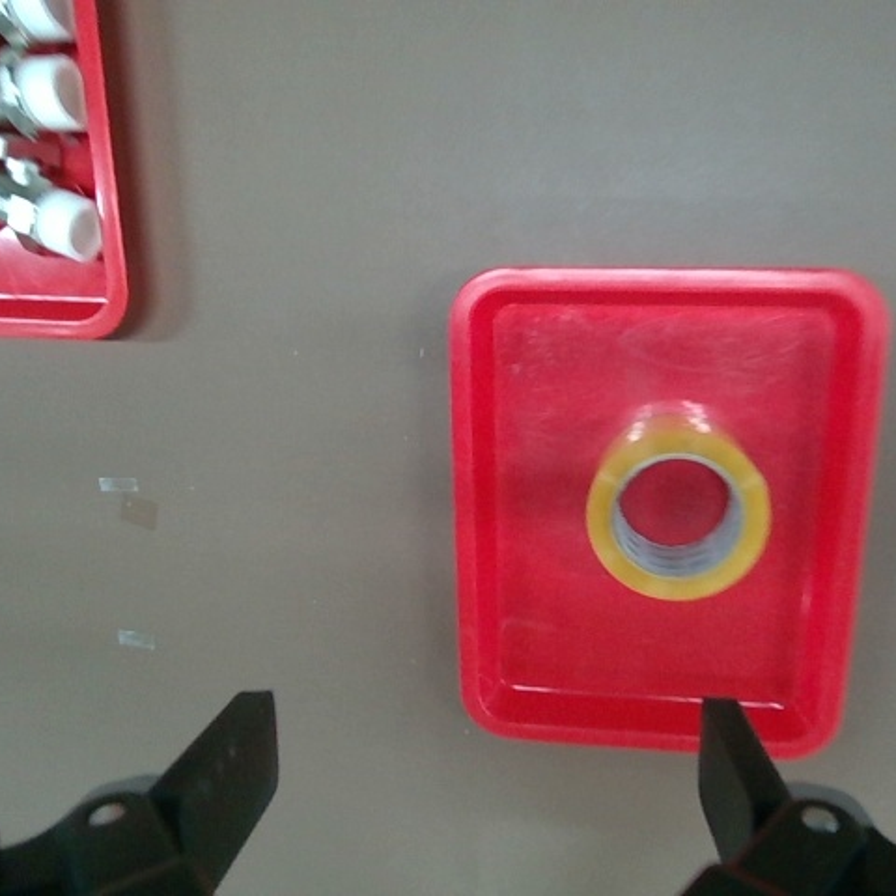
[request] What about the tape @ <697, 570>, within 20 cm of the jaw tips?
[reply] Nope.
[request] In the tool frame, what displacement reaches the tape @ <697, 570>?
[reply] Right: 11.3 cm, down: 5.1 cm, forward: 29.5 cm.
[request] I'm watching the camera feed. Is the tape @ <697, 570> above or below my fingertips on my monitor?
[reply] Above.
